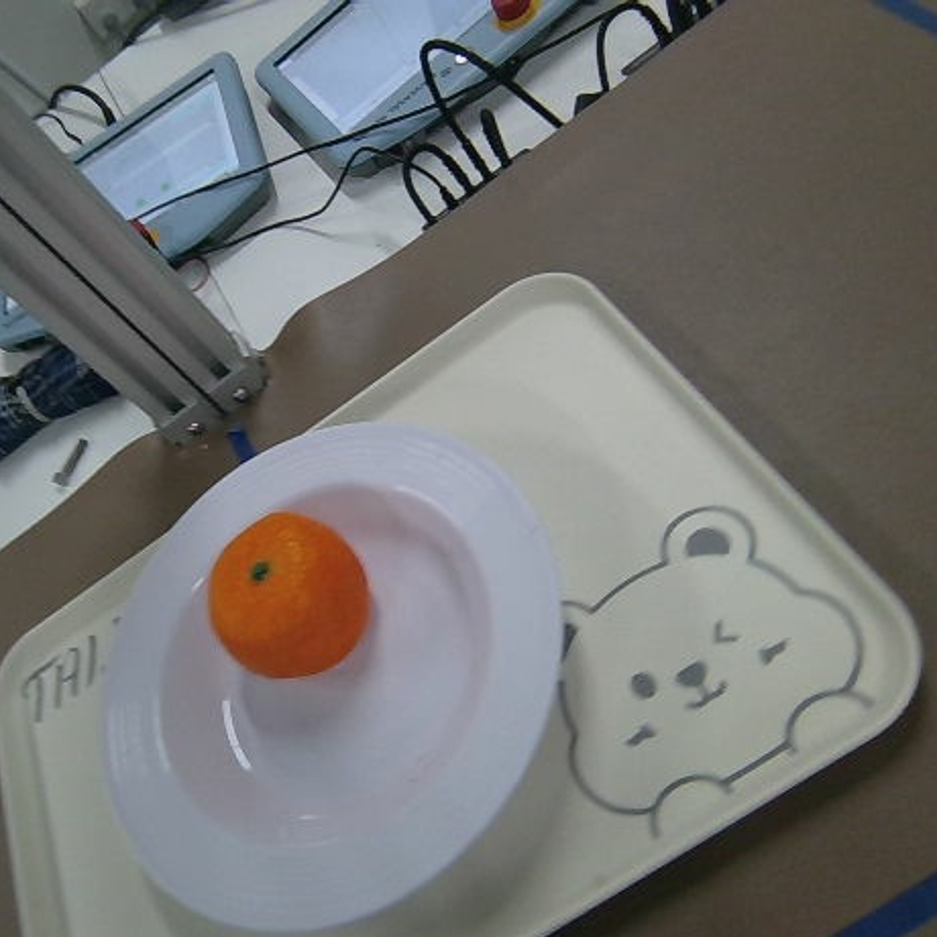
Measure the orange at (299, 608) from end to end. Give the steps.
True span ≈ 7.0 cm
Edges: (232, 541), (346, 655)
Apparent span = √((346 − 232)² + (655 − 541)²) = 161 px
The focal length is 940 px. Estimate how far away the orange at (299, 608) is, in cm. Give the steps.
Distance = focal length × true span ÷ apparent span = 940 × 7.0 ÷ 161 = 40.9 cm
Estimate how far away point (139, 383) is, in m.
0.50
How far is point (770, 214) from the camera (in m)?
0.44
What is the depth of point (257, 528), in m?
0.41
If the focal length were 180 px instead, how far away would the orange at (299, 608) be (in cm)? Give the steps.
Distance = focal length × true span ÷ apparent span = 180 × 7.0 ÷ 161 = 7.8 cm
